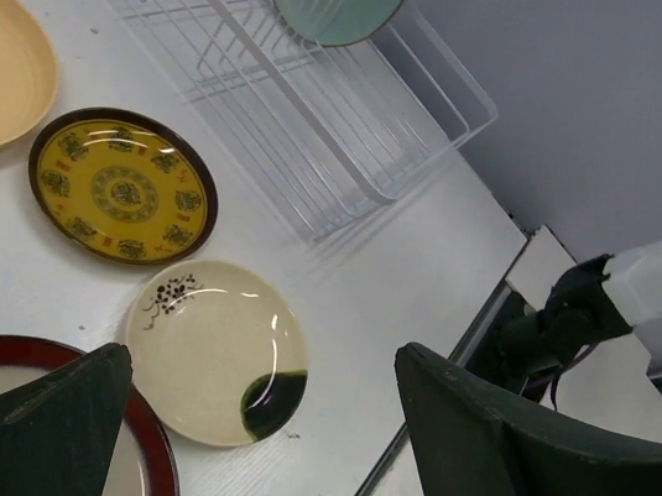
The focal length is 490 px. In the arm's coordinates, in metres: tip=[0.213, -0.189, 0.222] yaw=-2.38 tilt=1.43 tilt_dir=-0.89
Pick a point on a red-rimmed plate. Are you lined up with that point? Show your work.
Red-rimmed plate: at (159, 486)
Spot straight below the gripper: (115, 464)
Gap right in the image: about 0.026 m
Gap up in the image: about -0.013 m
Image right, in the arm's axes = (cos(yaw), sin(yaw)) = (cos(-2.38), sin(-2.38)) = (-0.724, -0.690)
Image up, in the arm's axes = (-sin(yaw), cos(yaw)) = (0.690, -0.724)
Move = gap right * image right + gap up * image up = 0.026 * (-0.724, -0.690) + (-0.013) * (0.690, -0.724) = (-0.028, -0.009) m
New position = tip + move = (0.213, -0.189) + (-0.028, -0.009) = (0.185, -0.198) m
Distance to move = sqrt((-0.028)^2 + (-0.009)^2) = 0.029 m
Lined up (within 0.02 m)? 0.029 >= 0.02, so no
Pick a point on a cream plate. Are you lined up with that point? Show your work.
Cream plate: at (217, 350)
Spot straight below the gripper: (115, 464)
Gap right in the image: about 0.064 m
Gap up in the image: about 0.092 m
Image right, in the arm's axes = (cos(yaw), sin(yaw)) = (cos(-2.38), sin(-2.38)) = (-0.724, -0.690)
Image up, in the arm's axes = (-sin(yaw), cos(yaw)) = (0.690, -0.724)
Move = gap right * image right + gap up * image up = 0.064 * (-0.724, -0.690) + 0.092 * (0.690, -0.724) = (0.017, -0.111) m
New position = tip + move = (0.213, -0.189) + (0.017, -0.111) = (0.230, -0.300) m
Distance to move = sqrt(0.017^2 + (-0.111)^2) = 0.112 m
Lined up (within 0.02 m)? 0.112 >= 0.02, so no
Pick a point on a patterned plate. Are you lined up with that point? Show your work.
Patterned plate: at (124, 183)
Spot straight below the gripper: (115, 464)
Gap right in the image: about -0.030 m
Gap up in the image: about 0.222 m
Image right, in the arm's axes = (cos(yaw), sin(yaw)) = (cos(-2.38), sin(-2.38)) = (-0.724, -0.690)
Image up, in the arm's axes = (-sin(yaw), cos(yaw)) = (0.690, -0.724)
Move = gap right * image right + gap up * image up = -0.030 * (-0.724, -0.690) + 0.222 * (0.690, -0.724) = (0.175, -0.140) m
New position = tip + move = (0.213, -0.189) + (0.175, -0.140) = (0.388, -0.329) m
Distance to move = sqrt(0.175^2 + (-0.140)^2) = 0.224 m
Lined up (within 0.02 m)? 0.224 >= 0.02, so no
